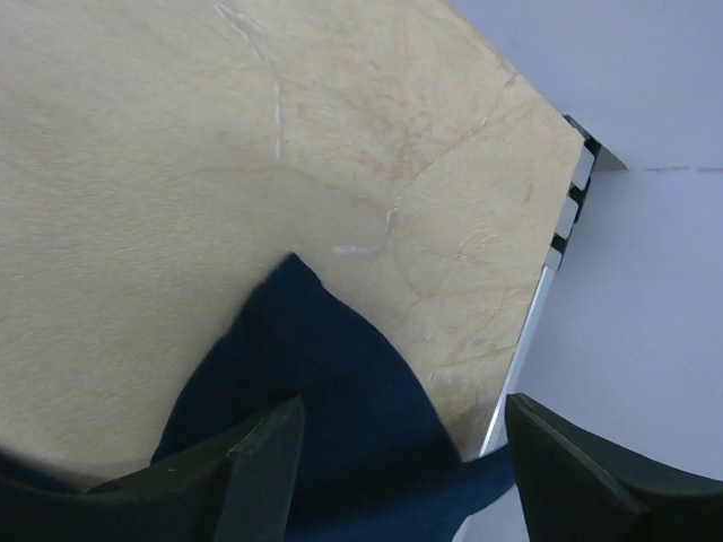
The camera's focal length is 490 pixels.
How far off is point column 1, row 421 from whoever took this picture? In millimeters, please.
120 mm.
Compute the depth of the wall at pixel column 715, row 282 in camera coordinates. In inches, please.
8.4 in.
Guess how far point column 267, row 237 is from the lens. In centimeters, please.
14.9 cm.
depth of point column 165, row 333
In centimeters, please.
13.7 cm.
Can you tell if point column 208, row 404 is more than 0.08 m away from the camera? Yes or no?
Yes.
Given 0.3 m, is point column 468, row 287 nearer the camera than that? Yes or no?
Yes.
